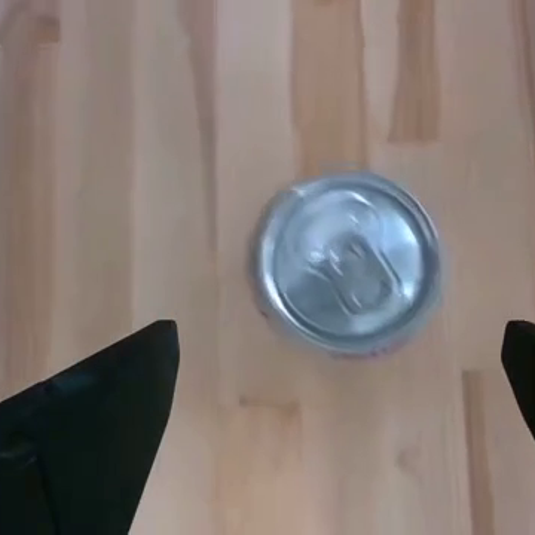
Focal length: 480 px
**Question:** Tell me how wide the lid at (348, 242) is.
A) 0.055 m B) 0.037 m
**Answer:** A)

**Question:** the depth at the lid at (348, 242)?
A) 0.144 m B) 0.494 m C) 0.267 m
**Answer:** A)

